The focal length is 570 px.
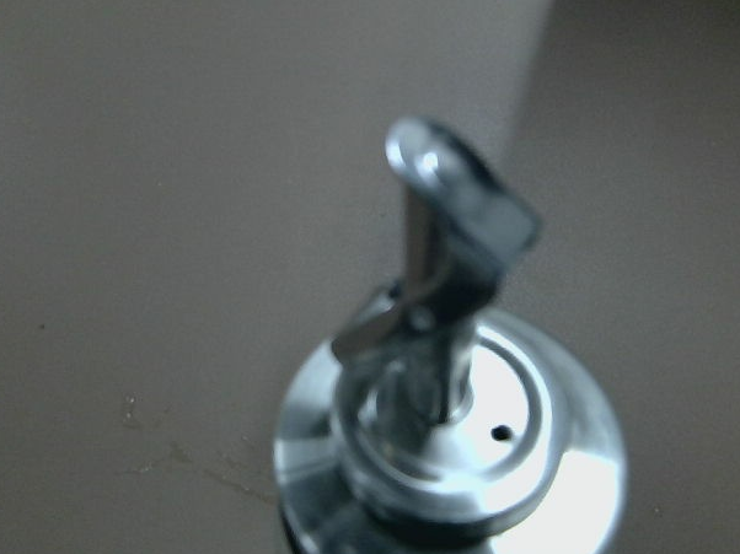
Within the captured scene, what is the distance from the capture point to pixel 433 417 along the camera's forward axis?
17.9cm

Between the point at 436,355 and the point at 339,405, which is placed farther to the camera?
the point at 339,405

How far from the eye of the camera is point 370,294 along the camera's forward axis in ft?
0.909

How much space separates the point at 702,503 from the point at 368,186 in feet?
0.701

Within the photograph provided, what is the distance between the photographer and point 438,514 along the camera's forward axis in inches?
6.79

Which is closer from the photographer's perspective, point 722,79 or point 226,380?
point 226,380

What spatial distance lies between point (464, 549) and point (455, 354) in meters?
0.067

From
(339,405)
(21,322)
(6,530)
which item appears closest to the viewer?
(339,405)

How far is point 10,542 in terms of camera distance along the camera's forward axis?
0.232 metres

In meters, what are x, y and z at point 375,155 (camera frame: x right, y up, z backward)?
(0.003, 0.067, -0.314)

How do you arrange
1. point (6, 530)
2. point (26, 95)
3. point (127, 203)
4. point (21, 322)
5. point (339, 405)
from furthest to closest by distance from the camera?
point (26, 95) > point (127, 203) > point (21, 322) > point (6, 530) > point (339, 405)

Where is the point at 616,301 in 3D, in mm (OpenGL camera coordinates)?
(121, -12, -277)

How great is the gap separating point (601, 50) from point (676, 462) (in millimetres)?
244

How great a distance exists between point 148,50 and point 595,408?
1.050 ft

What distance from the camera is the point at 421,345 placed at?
6.21 inches

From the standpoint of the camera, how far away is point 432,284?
13.8cm

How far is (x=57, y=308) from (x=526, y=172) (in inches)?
9.81

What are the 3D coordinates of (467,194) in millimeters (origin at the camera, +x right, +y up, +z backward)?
(22, 18, -126)

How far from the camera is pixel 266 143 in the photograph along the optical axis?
318 millimetres

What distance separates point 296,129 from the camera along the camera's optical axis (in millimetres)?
322

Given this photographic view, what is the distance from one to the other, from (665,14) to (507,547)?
347mm

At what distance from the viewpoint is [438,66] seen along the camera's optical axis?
0.343 metres

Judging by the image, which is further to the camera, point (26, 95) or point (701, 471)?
point (26, 95)
